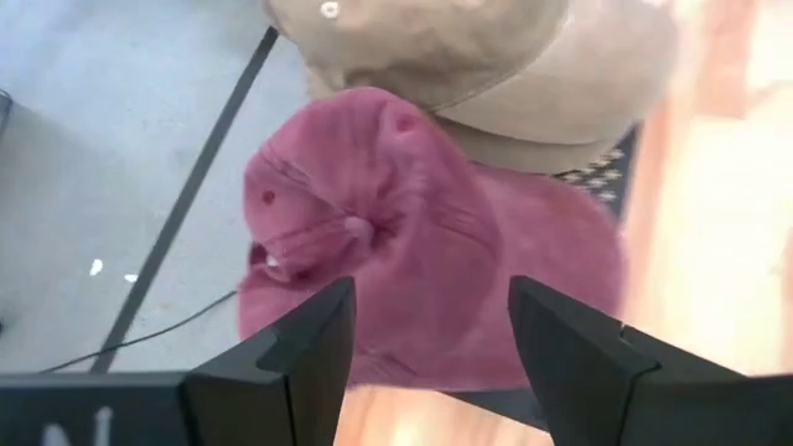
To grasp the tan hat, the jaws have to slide right.
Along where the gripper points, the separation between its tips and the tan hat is 15.2 centimetres.
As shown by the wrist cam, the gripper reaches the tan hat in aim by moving up.
